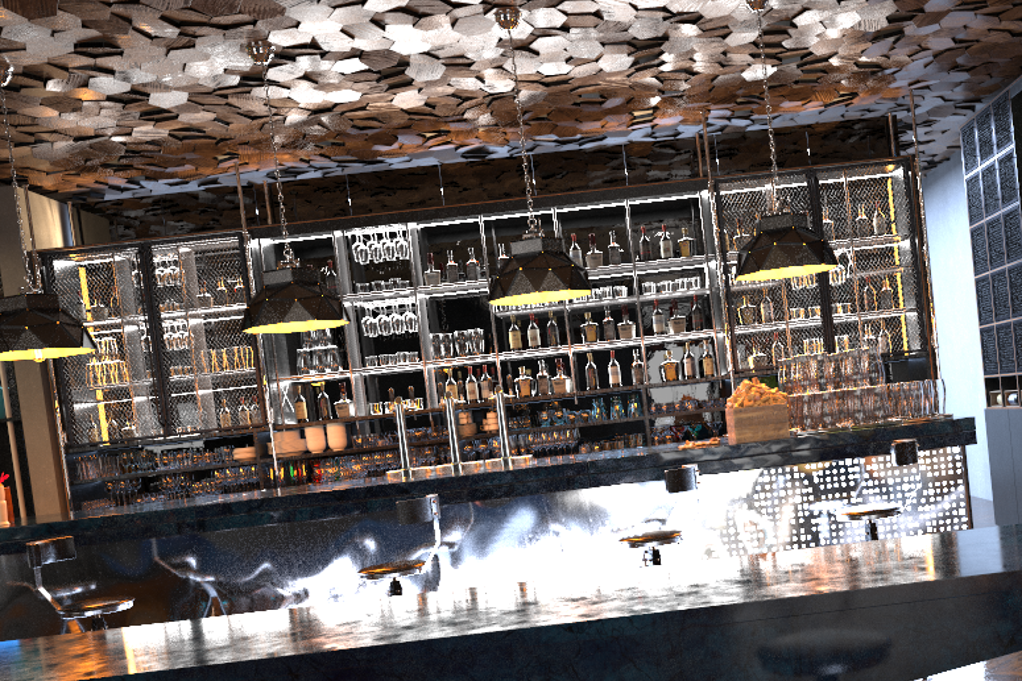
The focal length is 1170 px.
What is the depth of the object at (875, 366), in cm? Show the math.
Opposite edges: (872, 346), (876, 385)
Actual size: about 20.9 cm
Size in the image = sqrt((876 - 872)^2 + (385 - 346)^2) = 39 px
Distance from the camera = focal length * actual size / size in the image = 1170 * 20.9 / 39 = 627.0 cm
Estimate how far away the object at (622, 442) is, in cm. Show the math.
Opposite edges: (600, 442), (645, 442)
Actual size: about 34.9 cm
Size in the image = 645 - 600 = 45 px
Distance from the camera = focal length * actual size / size in the image = 1170 * 34.9 / 45 = 907.4 cm
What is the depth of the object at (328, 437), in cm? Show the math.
Opposite edges: (305, 437), (347, 437)
Actual size: about 32.6 cm
Size in the image = 347 - 305 = 42 px
Distance from the camera = focal length * actual size / size in the image = 1170 * 32.6 / 42 = 908.1 cm
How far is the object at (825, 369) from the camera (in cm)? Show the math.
Opposite edges: (823, 353), (828, 390)
Actual size: about 20.3 cm
Size in the image = sqrt((828 - 823)^2 + (390 - 353)^2) = 37 px
Distance from the camera = focal length * actual size / size in the image = 1170 * 20.3 / 37 = 641.9 cm
